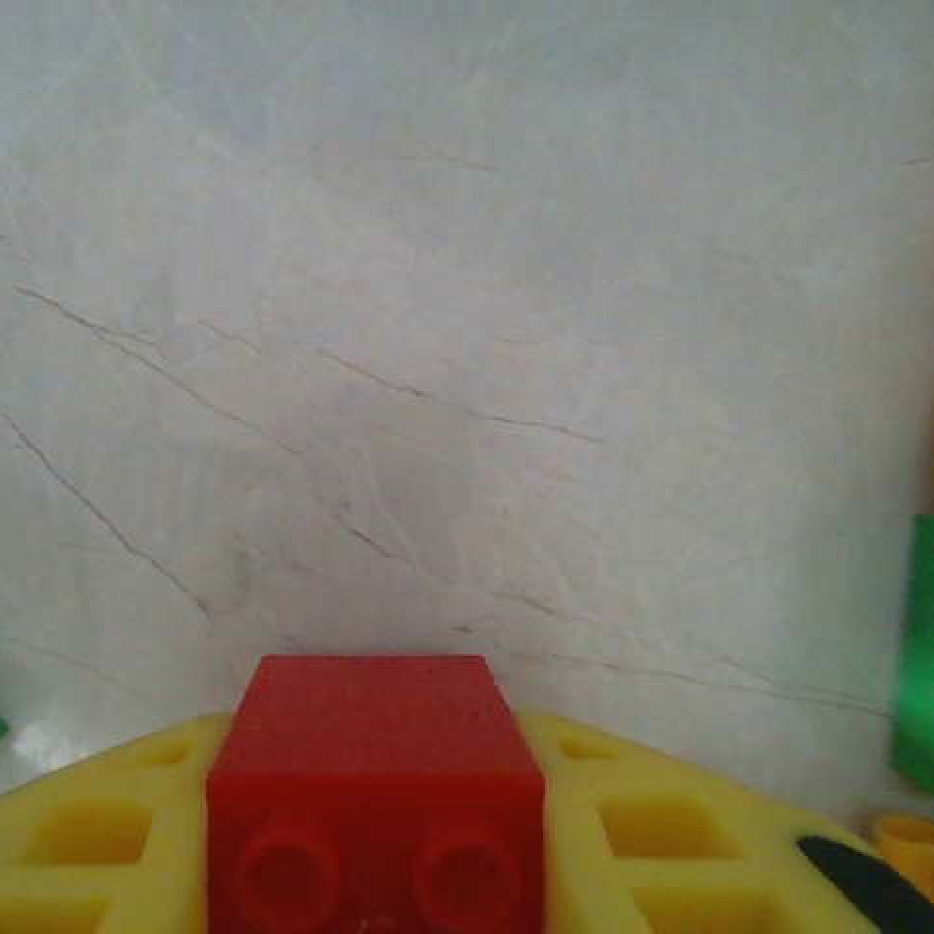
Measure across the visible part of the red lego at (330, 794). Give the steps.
Real span ≈ 3.1 cm
Opposite edges: (207, 794), (541, 794)
Apparent span = 541 − 207 = 334 px
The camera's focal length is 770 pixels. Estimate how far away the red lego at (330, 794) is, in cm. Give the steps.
Distance = focal length × real span ÷ apparent span = 770 × 3.1 ÷ 334 = 7.1 cm
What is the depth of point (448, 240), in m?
0.11
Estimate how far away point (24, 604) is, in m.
0.12
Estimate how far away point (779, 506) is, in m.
0.11
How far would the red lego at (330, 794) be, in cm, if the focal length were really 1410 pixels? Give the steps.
Distance = focal length × real span ÷ apparent span = 1410 × 3.1 ÷ 334 = 13.1 cm
